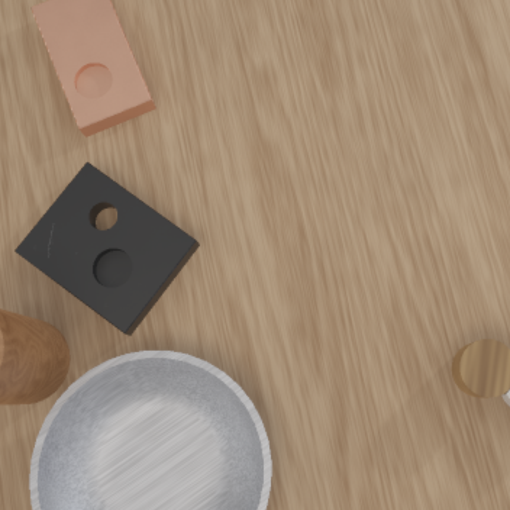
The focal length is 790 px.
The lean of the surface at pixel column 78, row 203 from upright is 90 deg.
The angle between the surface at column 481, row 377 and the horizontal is 0 deg.
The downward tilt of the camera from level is 79 deg.
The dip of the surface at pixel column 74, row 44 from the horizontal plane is 0 deg.
